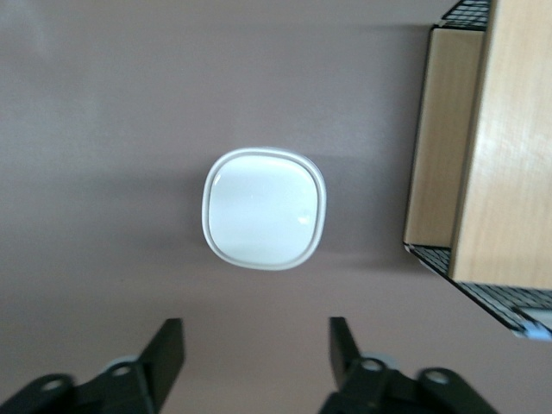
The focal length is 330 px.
Prompt: Depth to pixel (246, 47), please. A rough figure will do. Spell it out.
Response: four hundred fifty-nine millimetres

Prompt: What is the depth value of pixel (456, 20)? A rough figure will do. Spell it out.
Response: four hundred eleven millimetres

Prompt: Who is nearer to the camera, pixel (451, 78) or pixel (222, 303)?
Response: pixel (451, 78)

Prompt: Could you work out the distance between pixel (451, 78) and pixel (456, 20)? A rough figure will do. Spell it out.
Response: sixty-eight millimetres

